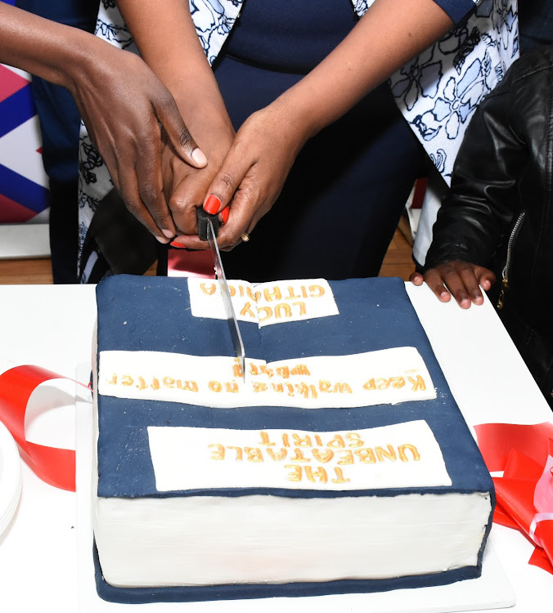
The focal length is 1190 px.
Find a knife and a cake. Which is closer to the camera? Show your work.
Knife: pixel (211, 238), depth ~ 127.0 cm
Cake: pixel (276, 445), depth ~ 98.5 cm
Compare the depths: 98.5 < 127.0
Answer: cake
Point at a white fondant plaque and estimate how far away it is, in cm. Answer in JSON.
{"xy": [267, 379], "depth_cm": 106.0}
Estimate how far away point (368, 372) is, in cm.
107.2
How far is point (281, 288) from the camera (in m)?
1.172
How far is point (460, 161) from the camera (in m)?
1.549
